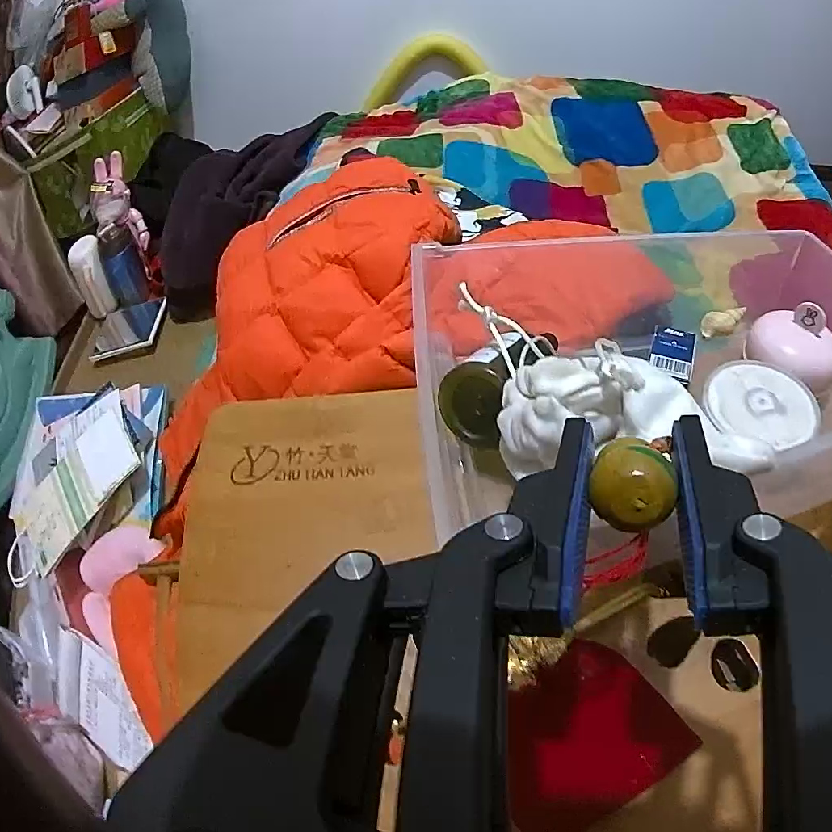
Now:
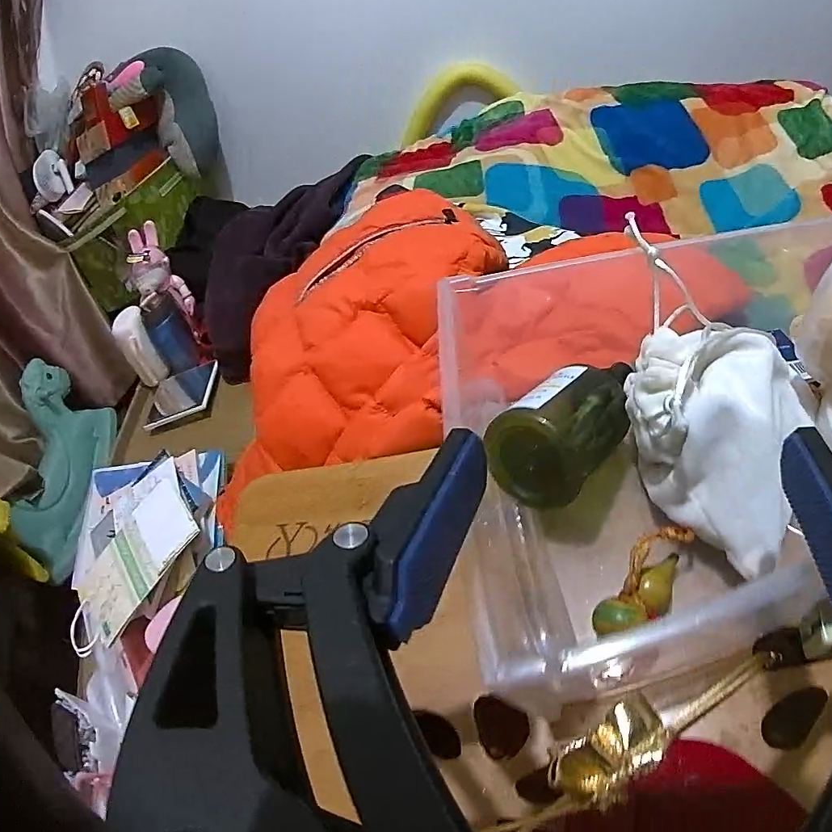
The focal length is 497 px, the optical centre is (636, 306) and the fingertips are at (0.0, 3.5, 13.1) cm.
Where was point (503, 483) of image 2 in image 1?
[450, 423]
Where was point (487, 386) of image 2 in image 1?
[439, 340]
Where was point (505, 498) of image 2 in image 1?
[450, 436]
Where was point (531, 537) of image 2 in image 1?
[469, 470]
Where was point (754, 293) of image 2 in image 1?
[678, 291]
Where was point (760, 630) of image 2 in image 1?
[650, 562]
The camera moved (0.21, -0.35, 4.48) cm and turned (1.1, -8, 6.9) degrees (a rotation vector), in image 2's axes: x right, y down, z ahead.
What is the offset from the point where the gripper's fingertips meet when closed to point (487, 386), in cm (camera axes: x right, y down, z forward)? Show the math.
Same point in image 1: (439, 340)
Lens distortion: too large to triangulate
Depth: about 21.4 cm
Right of the camera: about -6.7 cm
Down from the camera: about 3.6 cm
From the fingertips = (right, down, depth) - fingertips = (-6.7, 3.6, 21.4) - (0.0, 3.5, 13.1) = (-6.7, 0.1, 8.3) cm
Between the fingers? no
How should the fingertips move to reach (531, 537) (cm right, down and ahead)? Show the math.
Same point in image 1: (469, 470)
Lens distortion: too large to triangulate
Depth: about 17.5 cm
Right of the camera: about -4.1 cm
Down from the camera: about 8.9 cm
From the fingertips = (right, down, depth) - fingertips = (-4.1, 8.9, 17.5) - (0.0, 3.5, 13.1) = (-4.1, 5.4, 4.4) cm
Between the fingers? no
